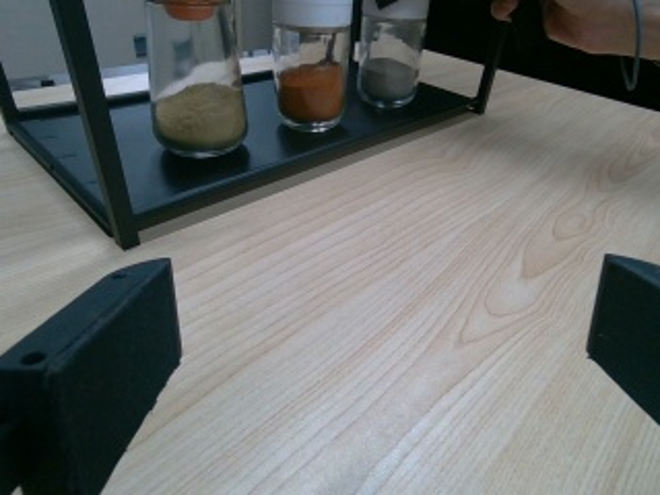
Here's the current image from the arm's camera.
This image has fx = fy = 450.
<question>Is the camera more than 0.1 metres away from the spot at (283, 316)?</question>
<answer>yes</answer>
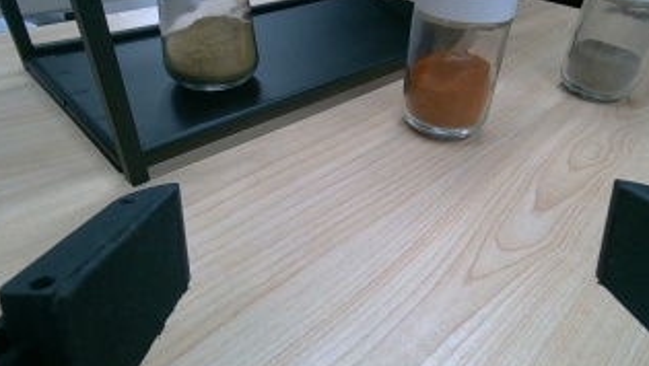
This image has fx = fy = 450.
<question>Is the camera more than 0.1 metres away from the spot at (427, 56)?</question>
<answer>yes</answer>
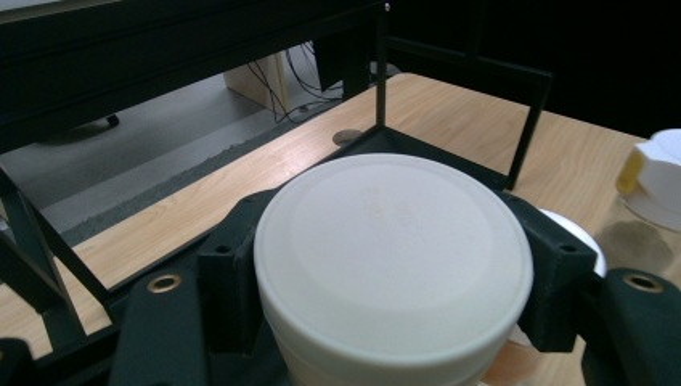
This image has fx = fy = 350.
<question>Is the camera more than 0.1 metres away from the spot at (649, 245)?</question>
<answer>yes</answer>
